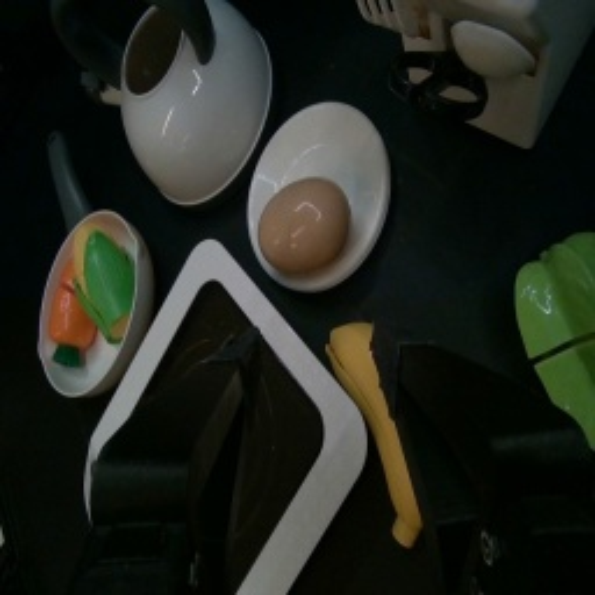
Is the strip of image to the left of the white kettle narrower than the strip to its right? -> yes
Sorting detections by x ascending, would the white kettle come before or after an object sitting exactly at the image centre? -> before
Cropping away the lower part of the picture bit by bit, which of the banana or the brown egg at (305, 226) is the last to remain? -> the brown egg
